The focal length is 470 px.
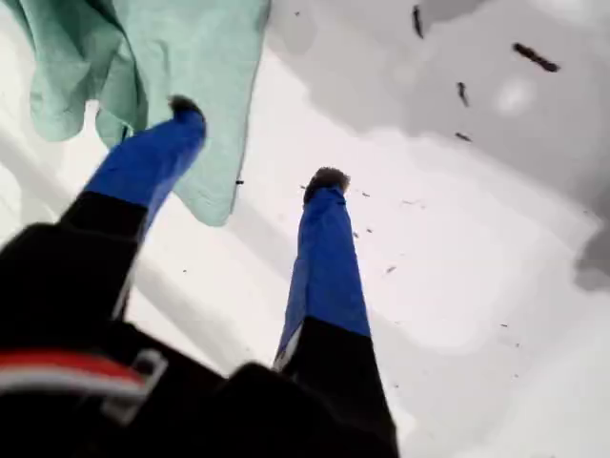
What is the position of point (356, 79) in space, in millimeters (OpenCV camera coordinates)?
(18, -50, 157)

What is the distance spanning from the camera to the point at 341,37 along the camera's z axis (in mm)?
151

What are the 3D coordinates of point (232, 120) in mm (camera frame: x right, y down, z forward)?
(-29, -44, 191)

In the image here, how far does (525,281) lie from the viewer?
166mm

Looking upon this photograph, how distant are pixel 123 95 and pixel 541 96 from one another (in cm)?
16.6

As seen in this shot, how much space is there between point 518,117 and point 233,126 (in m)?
0.107

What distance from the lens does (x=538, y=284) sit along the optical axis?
0.164 meters

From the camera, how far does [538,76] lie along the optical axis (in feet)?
0.419

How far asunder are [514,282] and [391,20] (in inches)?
3.93

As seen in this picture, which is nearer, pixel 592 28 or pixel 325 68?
pixel 592 28

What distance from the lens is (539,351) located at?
0.593ft

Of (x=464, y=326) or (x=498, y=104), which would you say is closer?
(x=498, y=104)

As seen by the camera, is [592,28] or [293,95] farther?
[293,95]

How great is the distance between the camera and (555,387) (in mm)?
187

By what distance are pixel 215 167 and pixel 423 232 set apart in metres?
0.096

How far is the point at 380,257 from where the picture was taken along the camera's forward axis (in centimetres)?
19.7

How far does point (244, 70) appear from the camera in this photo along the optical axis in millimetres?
175

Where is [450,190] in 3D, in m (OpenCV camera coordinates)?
(0.051, -0.013, 0.162)

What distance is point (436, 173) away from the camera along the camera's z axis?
161 millimetres

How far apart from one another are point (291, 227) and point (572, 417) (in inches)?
5.54

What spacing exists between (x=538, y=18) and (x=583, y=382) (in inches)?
5.26
